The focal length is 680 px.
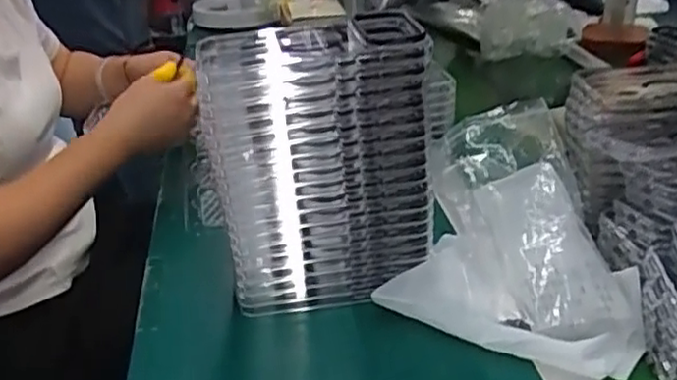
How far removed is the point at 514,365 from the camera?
51.2cm

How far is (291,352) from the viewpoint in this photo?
0.59 metres

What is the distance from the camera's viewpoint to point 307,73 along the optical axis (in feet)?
1.60

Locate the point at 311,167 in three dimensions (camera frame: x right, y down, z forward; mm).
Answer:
(-20, -17, 524)

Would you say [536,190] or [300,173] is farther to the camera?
[536,190]

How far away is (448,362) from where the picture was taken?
0.55 meters

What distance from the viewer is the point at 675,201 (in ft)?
1.69

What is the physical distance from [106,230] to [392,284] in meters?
0.46

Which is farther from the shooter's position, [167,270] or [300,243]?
[167,270]

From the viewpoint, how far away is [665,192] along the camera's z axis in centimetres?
51.3

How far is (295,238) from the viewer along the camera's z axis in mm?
540

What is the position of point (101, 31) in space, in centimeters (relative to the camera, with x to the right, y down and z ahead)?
(-55.8, -37.2, 159.7)

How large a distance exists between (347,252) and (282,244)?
0.05 meters

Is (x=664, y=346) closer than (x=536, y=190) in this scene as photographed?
Yes

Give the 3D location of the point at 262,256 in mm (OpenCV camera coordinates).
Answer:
(-61, 54, 545)

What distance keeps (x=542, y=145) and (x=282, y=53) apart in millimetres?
253

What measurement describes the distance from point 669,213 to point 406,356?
23.1cm

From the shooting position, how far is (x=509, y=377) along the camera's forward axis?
0.52 meters

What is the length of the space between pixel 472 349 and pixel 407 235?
101 millimetres

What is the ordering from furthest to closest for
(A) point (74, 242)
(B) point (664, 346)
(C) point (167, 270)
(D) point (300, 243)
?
(A) point (74, 242) > (C) point (167, 270) > (D) point (300, 243) > (B) point (664, 346)

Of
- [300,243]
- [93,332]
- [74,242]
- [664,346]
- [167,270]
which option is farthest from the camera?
[74,242]

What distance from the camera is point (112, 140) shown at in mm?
723

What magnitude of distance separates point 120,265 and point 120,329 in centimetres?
10.2
